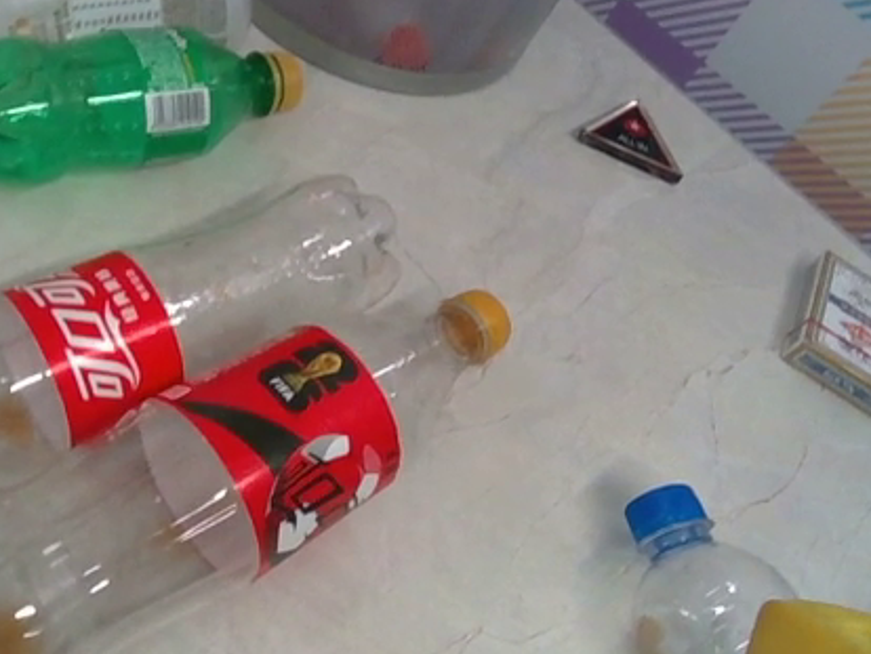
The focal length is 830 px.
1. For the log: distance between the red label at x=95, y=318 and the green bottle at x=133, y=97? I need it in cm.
12.4 cm
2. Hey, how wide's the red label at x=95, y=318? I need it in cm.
4.4 cm
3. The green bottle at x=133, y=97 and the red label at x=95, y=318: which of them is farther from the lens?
The green bottle
